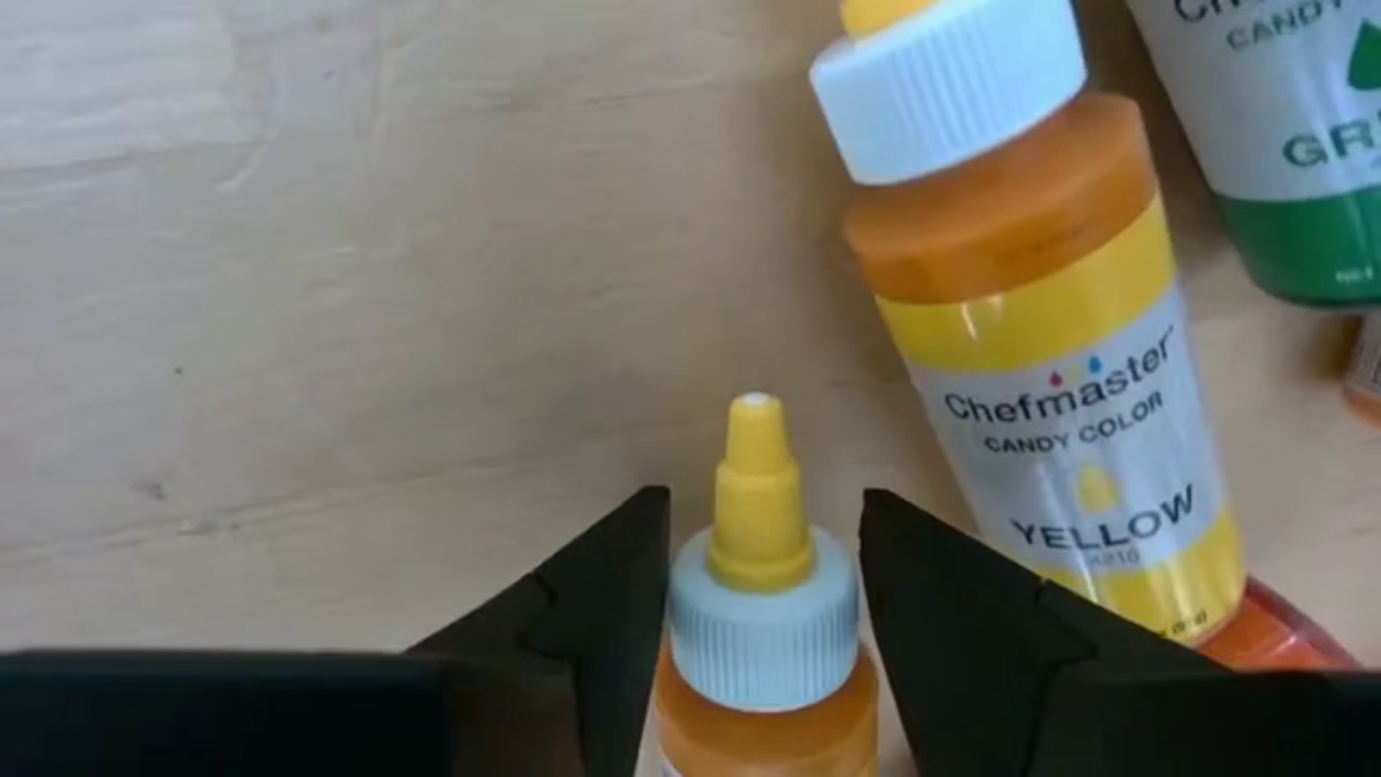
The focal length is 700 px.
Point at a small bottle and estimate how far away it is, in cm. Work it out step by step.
Location: (764, 693)
Edge pixels: (672, 584), (855, 584)
Size in pixels = 855 - 672 = 183 px
Real size ≈ 2.4 cm
Distance from the camera = focal length * real size / size in pixels = 700 * 2.4 / 183 = 9.2 cm
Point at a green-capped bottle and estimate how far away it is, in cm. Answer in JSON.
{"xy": [1267, 63], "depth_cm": 8.0}
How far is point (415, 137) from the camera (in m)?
0.086
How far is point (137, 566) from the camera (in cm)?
9.8
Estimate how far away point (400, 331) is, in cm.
9.4
